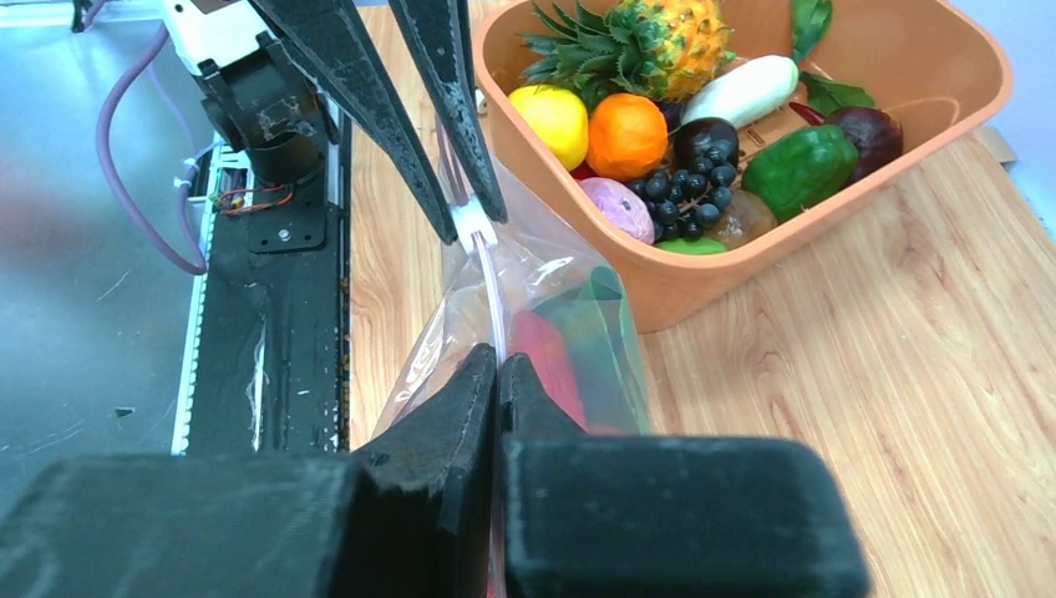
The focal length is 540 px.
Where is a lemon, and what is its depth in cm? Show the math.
Location: (548, 105)
Edge pixels: (532, 85), (586, 150)
Size in pixels = sqrt((586 - 532)^2 + (150 - 85)^2) = 85 px
True size ≈ 6.6 cm
Distance from the camera = focal length * true size / size in pixels = 540 * 6.6 / 85 = 41.9 cm
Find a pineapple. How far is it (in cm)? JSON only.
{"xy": [646, 49], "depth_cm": 41.9}
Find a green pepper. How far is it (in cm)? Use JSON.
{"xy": [801, 168], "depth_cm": 45.6}
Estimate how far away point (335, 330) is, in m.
0.471
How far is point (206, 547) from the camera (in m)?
0.030
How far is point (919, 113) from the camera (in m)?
0.477
